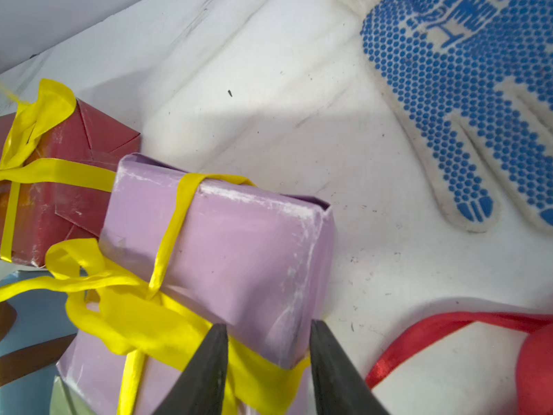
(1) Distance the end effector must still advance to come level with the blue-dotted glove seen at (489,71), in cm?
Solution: 9.1cm along the approach axis.
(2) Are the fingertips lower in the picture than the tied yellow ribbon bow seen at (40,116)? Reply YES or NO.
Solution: YES.
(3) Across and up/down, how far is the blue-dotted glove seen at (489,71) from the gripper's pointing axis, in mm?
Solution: The gripper should go 129mm right and 91mm up.
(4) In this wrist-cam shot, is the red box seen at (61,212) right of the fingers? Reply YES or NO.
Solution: NO
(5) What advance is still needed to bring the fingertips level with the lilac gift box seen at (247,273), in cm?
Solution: I'd say 1.5cm.
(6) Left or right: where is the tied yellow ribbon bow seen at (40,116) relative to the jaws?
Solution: Pretty sure it's left.
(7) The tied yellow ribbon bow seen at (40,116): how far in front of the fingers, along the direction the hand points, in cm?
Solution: 13.7cm in the pointing direction.
